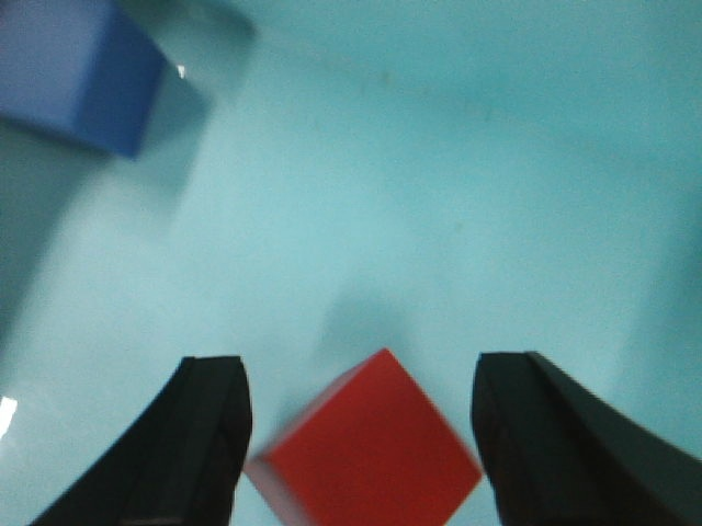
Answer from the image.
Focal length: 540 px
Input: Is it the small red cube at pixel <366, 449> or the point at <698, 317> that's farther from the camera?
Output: the point at <698, 317>
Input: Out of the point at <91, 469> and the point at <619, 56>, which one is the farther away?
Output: the point at <619, 56>
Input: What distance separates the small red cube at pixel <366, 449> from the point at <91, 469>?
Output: 6.5 cm
